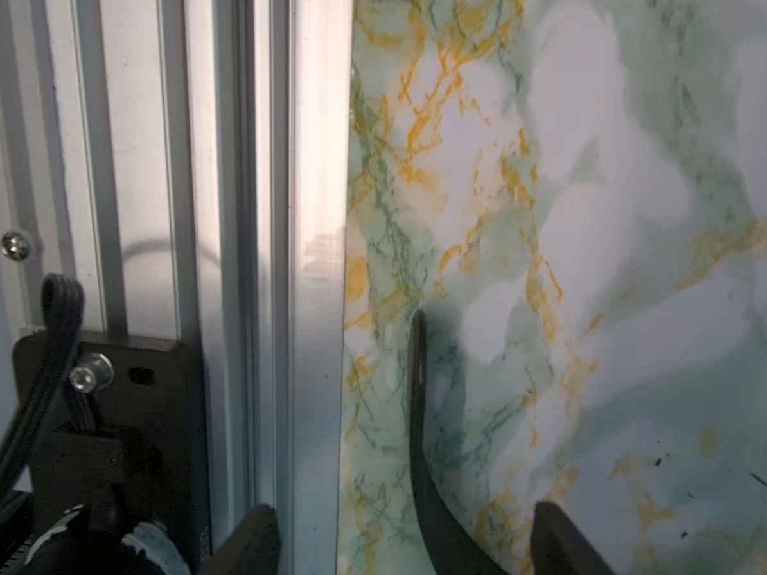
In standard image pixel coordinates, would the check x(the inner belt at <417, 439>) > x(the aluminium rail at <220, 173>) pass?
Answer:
Yes
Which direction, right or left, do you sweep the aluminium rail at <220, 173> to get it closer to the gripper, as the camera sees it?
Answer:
Right
